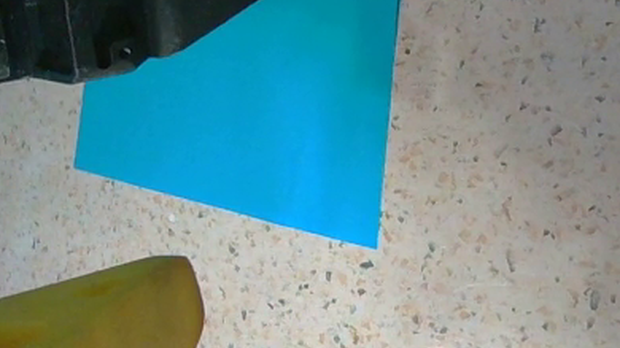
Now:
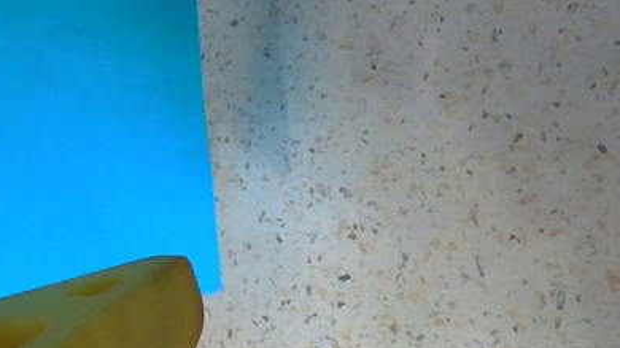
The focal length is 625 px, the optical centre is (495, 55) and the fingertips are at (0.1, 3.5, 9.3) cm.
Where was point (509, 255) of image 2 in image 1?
[542, 250]
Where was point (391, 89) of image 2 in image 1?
[425, 75]
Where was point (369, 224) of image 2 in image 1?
[395, 212]
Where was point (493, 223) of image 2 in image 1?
[527, 217]
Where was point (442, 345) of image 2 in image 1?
[467, 339]
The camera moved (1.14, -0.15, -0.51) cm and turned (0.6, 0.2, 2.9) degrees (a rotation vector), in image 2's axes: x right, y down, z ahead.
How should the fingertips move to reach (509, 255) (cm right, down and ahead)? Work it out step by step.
Same point in image 1: (542, 250)
Lens distortion: small
With the camera's turn undone = (542, 250) rotated by (-0.6, -0.2, -2.9) degrees = (550, 255)
Shift in x = 550 - 509 = 41 px
Pixels from centre = 550 - 495 = 55 px
Depth = (focal length * move right - pixels from centre * move ahead) / shift = (625 * 1.14 - 55 * (-0.51)) / 41 = (712.5 - (-28.05)) / 41 = 740.55 / 41 = 18.1 cm
Right of the camera = (x - centre x) * depth / focal length = (509 - 495) * 18.1 / 625 = 0.4 cm
Down from the camera = (y - centre y) * depth / focal length = (255 - 55) * 18.1 / 625 = 5.8 cm
From the fingertips = (right, down, depth) - fingertips = (0.4, 5.8, 18.1) - (0.1, 3.5, 9.3) = (0.3, 2.3, 8.8) cm
Between the fingers? no
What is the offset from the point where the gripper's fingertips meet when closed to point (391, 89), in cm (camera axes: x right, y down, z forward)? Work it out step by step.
Same point in image 1: (425, 75)
Lens distortion: small
With the camera's turn undone = (425, 75) rotated by (-0.6, -0.2, -2.9) degrees = (424, 85)
Shift in x = 424 - 391 = 33 px
Pixels from centre = 424 - 495 = -71 px
Depth = (focal length * move right - pixels from centre * move ahead) / shift = (625 * 1.14 - (-71) * (-0.51)) / 33 = (712.5 - 36.21) / 33 = 676.29 / 33 = 20.5 cm
Right of the camera = (x - centre x) * depth / focal length = (391 - 495) * 20.5 / 625 = -3.4 cm
Down from the camera = (y - centre y) * depth / focal length = (89 - 55) * 20.5 / 625 = 1.1 cm
From the fingertips = (right, down, depth) - fingertips = (-3.4, 1.1, 20.5) - (0.1, 3.5, 9.3) = (-3.5, -2.4, 11.2) cm
Between the fingers? no
